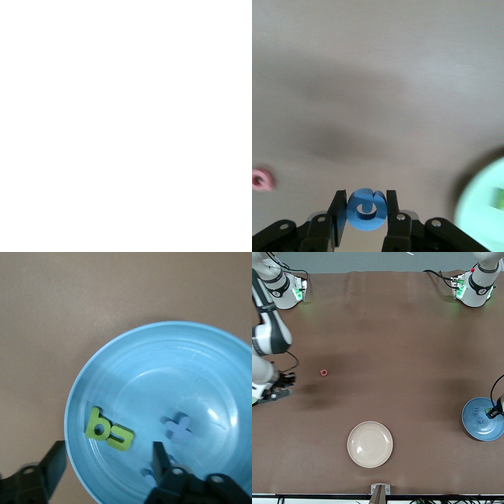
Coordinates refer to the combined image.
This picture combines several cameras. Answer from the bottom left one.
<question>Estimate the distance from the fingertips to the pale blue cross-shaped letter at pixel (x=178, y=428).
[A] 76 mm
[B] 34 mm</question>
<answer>A</answer>
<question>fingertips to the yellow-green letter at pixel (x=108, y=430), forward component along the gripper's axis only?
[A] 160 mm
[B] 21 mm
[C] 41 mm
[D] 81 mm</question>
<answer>C</answer>
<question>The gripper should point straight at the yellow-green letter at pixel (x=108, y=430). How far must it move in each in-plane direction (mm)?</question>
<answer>Left 3 mm; up 9 mm</answer>
